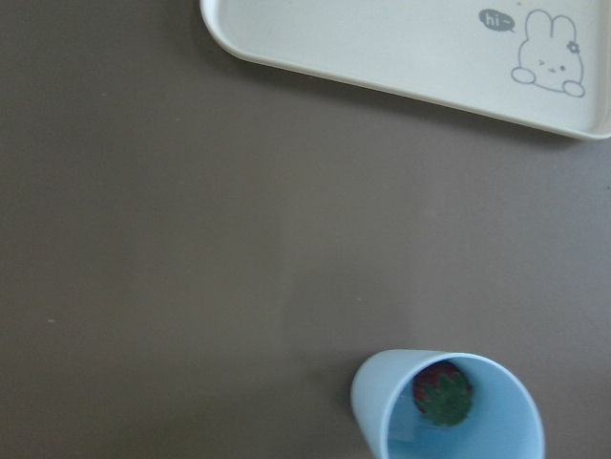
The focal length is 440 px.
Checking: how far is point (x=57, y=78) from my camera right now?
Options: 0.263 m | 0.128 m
0.263 m
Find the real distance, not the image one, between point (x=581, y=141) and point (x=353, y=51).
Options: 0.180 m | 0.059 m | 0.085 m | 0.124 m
0.180 m
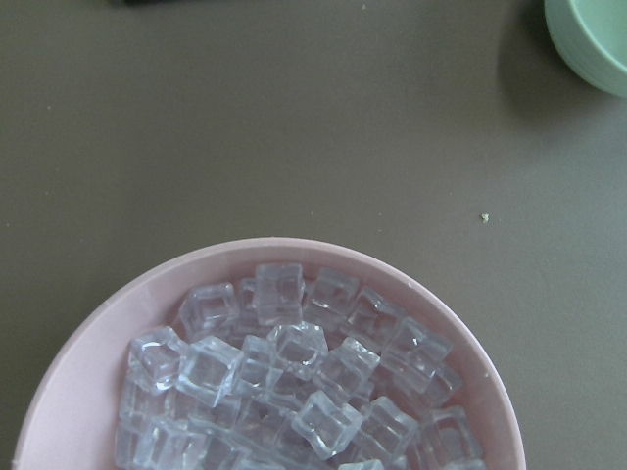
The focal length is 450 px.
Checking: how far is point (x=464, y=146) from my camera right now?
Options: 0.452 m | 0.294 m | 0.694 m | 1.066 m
0.294 m
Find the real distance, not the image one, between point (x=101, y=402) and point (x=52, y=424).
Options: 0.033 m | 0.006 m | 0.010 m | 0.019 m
0.033 m
